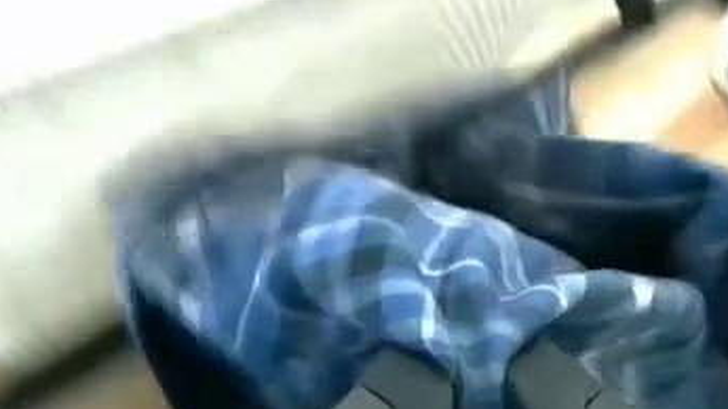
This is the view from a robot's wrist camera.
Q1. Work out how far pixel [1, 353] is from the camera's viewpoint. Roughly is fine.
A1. 26 cm

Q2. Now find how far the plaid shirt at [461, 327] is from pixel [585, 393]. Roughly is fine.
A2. 2 cm

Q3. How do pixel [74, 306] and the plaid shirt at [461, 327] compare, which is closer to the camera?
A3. the plaid shirt at [461, 327]

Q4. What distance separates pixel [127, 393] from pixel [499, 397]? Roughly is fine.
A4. 25 cm

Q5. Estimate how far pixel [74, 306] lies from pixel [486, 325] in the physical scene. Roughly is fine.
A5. 20 cm

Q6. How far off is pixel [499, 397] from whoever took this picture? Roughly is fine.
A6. 8 cm

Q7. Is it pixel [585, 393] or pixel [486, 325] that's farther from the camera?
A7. pixel [486, 325]

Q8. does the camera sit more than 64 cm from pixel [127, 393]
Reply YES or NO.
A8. NO

